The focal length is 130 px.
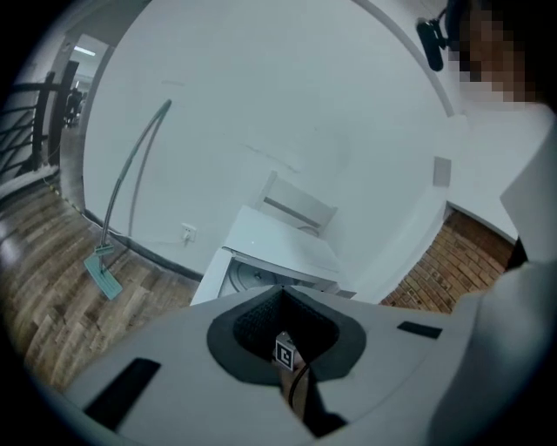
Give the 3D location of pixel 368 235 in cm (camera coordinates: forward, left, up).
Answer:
(74.0, -56.1, -8.8)

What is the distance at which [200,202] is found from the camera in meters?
0.549

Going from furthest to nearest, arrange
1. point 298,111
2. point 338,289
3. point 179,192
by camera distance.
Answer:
point 179,192 → point 298,111 → point 338,289

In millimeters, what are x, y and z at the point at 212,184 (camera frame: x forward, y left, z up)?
(522, 290, 163)

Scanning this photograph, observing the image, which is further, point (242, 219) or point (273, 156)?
point (273, 156)

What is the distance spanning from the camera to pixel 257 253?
0.304m

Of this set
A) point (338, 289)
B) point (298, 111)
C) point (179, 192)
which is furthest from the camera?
point (179, 192)

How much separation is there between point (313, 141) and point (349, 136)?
175 millimetres

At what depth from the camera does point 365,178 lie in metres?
0.576

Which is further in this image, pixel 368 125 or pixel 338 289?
pixel 368 125

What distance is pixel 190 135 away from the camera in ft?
1.376

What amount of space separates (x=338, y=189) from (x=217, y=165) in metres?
0.558

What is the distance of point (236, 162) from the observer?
0.496m

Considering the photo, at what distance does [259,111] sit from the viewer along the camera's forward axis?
417 millimetres

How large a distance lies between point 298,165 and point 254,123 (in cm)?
24.6

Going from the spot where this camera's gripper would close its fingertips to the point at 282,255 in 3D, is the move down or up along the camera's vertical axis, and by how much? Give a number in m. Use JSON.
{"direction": "down", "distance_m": 0.039}

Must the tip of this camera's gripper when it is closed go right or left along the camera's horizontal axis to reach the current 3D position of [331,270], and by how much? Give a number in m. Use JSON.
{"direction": "right", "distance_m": 0.167}

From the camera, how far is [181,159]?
1.495 ft

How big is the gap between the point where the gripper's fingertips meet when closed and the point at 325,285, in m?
0.331

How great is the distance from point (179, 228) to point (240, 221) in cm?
45.2

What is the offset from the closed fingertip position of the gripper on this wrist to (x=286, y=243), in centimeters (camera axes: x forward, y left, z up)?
(31.5, -1.4, -1.8)

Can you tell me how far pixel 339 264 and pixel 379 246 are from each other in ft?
1.829

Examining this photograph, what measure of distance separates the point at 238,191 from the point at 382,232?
2.988ft

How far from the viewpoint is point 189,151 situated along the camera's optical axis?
447 millimetres

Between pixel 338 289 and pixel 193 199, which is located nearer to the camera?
pixel 338 289

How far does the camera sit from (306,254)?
1.408 ft

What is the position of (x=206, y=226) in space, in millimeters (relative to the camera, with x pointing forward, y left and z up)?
(602, 363, -21)
